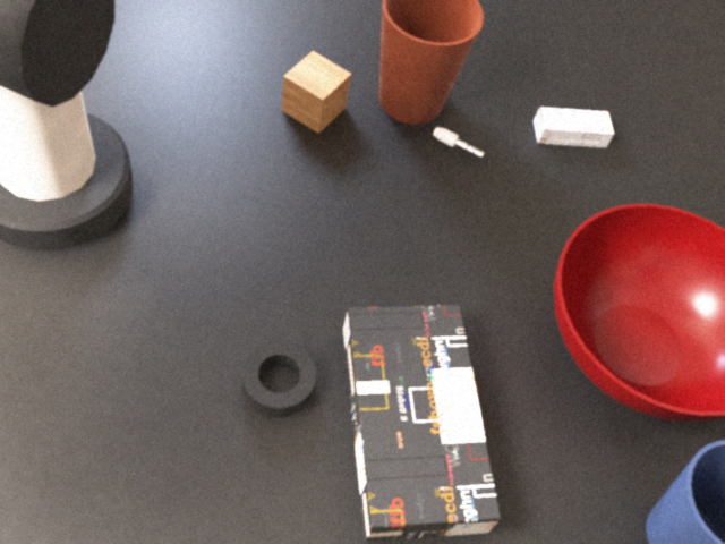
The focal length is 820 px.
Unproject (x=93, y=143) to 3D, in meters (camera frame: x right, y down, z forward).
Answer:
(-0.228, -0.109, 0.697)

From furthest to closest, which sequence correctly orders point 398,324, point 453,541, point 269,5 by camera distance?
point 269,5, point 398,324, point 453,541

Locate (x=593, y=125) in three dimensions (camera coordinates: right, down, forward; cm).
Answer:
(22.6, -14.4, 80.7)

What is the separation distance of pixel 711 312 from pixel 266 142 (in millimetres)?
424

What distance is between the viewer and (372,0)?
0.898 m

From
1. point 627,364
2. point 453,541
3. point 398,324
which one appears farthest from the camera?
point 627,364

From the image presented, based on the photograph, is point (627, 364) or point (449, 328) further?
point (627, 364)

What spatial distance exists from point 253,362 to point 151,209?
0.180 metres

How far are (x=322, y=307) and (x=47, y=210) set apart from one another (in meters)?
0.233

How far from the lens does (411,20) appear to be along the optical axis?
2.572 ft

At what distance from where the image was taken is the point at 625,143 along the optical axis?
83.0cm

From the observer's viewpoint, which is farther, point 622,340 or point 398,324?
point 622,340

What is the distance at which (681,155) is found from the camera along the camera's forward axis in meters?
0.831

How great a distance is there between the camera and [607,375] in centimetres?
59.5

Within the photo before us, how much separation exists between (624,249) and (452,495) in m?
0.280

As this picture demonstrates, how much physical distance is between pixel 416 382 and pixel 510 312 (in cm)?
13.3

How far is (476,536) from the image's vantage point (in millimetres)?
594

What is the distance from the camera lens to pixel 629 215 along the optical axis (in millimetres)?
693

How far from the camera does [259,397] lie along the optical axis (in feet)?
2.000

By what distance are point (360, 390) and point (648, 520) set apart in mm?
236

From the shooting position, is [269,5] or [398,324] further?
[269,5]

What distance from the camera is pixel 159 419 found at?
61.0 cm

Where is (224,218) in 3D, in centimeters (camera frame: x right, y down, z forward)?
(-12.0, -4.7, 71.6)
